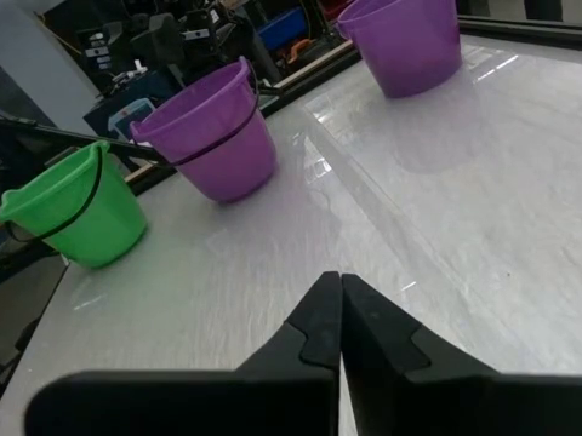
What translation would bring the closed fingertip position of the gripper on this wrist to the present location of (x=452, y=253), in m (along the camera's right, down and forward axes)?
(0.101, 0.007, 0.168)

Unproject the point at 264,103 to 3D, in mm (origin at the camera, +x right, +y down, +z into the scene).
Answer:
(-48, -216, 749)

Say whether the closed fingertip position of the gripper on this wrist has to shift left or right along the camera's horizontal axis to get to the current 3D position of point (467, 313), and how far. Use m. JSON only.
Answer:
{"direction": "right", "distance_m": 0.094}

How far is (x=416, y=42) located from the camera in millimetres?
454

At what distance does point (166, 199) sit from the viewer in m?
0.678

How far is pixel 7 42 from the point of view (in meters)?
4.030

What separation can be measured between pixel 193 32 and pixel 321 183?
0.275 m

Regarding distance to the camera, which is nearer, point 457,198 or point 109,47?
point 457,198

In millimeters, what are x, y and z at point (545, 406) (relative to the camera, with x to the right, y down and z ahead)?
(23, 17, 35)

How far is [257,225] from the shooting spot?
451 mm

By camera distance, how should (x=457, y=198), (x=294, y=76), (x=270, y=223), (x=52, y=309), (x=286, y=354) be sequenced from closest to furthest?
(x=286, y=354), (x=457, y=198), (x=270, y=223), (x=52, y=309), (x=294, y=76)

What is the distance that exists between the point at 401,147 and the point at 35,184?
1.698ft

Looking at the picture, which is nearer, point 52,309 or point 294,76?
point 52,309

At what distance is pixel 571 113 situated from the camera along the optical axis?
325 millimetres

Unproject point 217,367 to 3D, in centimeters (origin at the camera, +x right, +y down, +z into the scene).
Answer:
(-5.7, 11.8, 31.0)

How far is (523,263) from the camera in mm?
242

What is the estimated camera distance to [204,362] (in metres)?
0.322

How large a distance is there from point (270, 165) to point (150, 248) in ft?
0.666

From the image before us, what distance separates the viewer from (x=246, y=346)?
31.2 cm

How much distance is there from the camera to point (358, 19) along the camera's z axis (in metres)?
0.453

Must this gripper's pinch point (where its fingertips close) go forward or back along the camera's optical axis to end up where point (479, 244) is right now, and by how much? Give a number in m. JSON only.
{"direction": "forward", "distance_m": 0.163}

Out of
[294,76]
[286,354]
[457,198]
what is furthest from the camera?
[294,76]

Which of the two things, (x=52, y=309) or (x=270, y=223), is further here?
(x=52, y=309)

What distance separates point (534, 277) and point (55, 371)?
463 mm

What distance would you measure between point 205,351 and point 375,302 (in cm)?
27.9

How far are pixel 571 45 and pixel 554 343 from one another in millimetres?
351

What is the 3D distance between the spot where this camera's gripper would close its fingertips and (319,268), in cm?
23.3
